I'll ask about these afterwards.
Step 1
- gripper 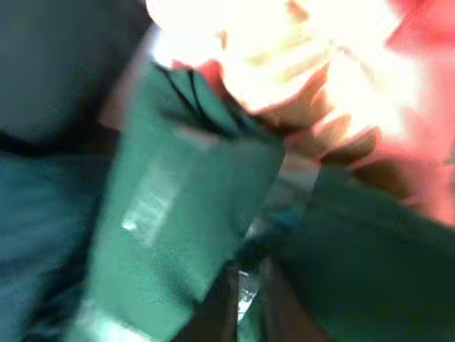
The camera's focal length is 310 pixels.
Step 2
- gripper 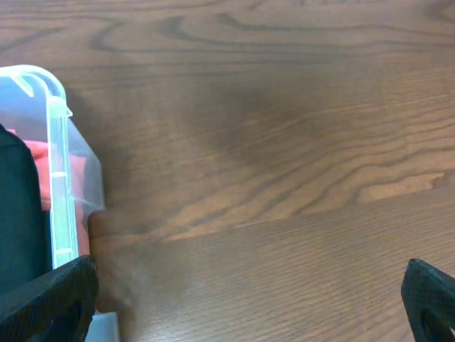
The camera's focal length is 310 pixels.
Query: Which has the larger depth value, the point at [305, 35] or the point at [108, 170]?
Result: the point at [305, 35]
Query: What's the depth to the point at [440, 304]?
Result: 0.074 m
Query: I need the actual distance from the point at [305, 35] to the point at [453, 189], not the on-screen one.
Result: 0.278 m
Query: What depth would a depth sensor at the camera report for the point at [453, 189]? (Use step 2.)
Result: 0.359 m
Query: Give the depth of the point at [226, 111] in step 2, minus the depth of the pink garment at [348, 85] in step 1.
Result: 0.272 m
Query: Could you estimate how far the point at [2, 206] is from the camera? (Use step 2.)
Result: 0.233 m
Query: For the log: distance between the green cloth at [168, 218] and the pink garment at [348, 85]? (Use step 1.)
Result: 0.078 m
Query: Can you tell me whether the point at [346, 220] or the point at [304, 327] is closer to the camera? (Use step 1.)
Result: the point at [304, 327]
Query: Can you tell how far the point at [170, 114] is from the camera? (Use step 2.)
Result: 0.375 m
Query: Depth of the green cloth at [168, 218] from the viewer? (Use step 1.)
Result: 0.106 m
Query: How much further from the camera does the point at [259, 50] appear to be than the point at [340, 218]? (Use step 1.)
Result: 0.021 m
